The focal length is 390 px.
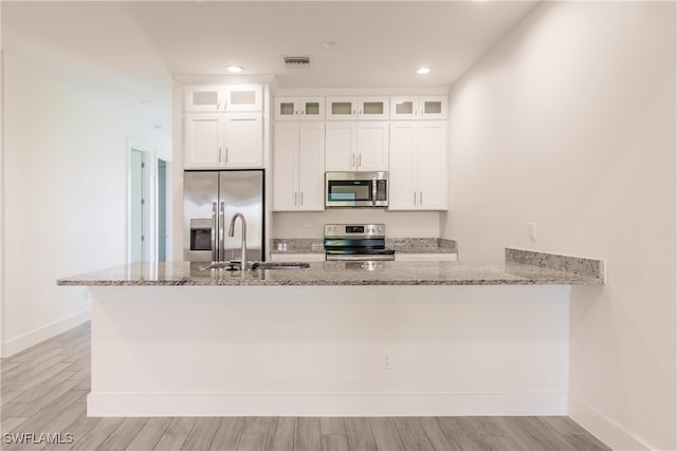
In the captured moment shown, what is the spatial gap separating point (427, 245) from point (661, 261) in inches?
122

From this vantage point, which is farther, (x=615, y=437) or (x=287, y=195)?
(x=287, y=195)

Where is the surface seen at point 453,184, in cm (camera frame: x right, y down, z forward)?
(126, -45, 425)

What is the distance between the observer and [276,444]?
209 centimetres

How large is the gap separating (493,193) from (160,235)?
5.52m

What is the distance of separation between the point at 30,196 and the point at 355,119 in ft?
11.0

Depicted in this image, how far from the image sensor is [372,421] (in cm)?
233

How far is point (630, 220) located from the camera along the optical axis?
6.14 ft

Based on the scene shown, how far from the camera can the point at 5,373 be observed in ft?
10.1

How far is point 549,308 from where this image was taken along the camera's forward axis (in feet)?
7.86

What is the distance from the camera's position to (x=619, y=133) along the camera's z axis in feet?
6.34

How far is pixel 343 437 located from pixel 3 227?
11.4 feet

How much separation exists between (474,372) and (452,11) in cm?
243

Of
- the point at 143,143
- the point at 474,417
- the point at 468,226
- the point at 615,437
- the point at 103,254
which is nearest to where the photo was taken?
the point at 615,437

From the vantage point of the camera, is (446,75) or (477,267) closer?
(477,267)

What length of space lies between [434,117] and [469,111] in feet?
2.10

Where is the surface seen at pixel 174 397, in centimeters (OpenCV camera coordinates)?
(-101, 106, 238)

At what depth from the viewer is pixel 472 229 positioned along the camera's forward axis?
3.75 metres

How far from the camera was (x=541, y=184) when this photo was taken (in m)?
2.57

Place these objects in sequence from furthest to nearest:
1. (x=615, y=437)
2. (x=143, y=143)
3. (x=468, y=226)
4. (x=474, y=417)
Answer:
(x=143, y=143), (x=468, y=226), (x=474, y=417), (x=615, y=437)

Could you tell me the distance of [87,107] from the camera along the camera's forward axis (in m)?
4.59

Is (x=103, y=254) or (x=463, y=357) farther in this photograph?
(x=103, y=254)

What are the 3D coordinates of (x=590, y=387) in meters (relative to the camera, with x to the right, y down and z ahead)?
(1.43, 0.92, 2.20)
